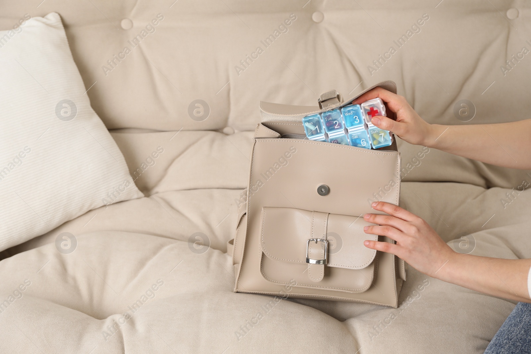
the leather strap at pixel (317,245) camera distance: 75.7 cm
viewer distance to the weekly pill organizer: 76.4 cm
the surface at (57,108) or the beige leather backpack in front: The beige leather backpack
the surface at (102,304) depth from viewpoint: 80.1 cm
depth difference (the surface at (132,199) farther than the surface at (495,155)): 17.3 cm
